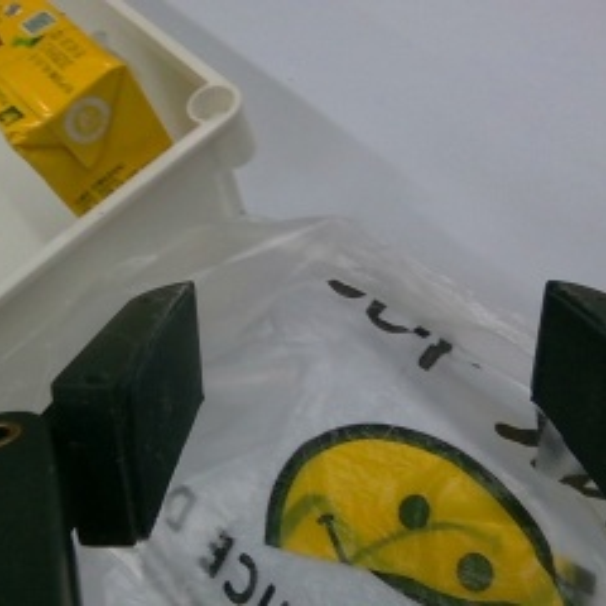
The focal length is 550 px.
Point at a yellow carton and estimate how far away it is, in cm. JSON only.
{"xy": [56, 92], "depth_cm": 15.7}
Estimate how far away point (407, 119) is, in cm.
27.6
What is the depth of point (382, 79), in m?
0.290
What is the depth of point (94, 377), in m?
0.070
